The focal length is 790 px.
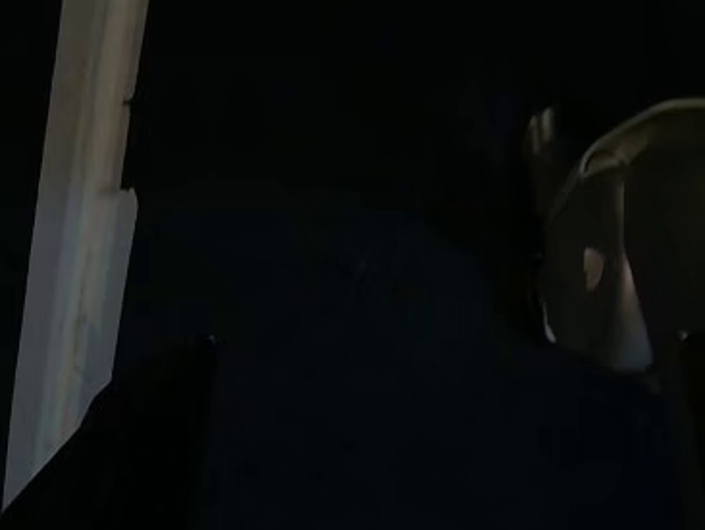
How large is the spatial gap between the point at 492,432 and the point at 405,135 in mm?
253

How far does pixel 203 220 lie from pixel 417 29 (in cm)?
21.7

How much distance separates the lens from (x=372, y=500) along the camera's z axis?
651 mm

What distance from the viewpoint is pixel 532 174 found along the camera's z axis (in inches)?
23.41

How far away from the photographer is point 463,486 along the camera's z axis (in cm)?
64.6

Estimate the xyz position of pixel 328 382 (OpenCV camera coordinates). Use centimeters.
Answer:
(-1.9, 9.5, 63.2)

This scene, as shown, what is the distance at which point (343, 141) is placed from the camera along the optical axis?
23.30 inches

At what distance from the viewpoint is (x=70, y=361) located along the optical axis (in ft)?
2.000

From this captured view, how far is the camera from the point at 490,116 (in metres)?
0.587

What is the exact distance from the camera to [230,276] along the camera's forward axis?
0.614 metres

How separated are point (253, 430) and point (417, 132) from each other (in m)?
0.276

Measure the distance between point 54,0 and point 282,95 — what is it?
0.170 metres

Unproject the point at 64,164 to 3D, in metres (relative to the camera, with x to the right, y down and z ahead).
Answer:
(-0.210, -0.073, 0.581)

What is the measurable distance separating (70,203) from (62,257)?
0.136 feet

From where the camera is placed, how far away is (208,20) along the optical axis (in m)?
0.571

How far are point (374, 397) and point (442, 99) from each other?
0.244 meters

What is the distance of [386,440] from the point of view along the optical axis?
64.0 centimetres

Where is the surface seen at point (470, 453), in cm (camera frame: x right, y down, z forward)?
(9.9, 15.7, 64.0)
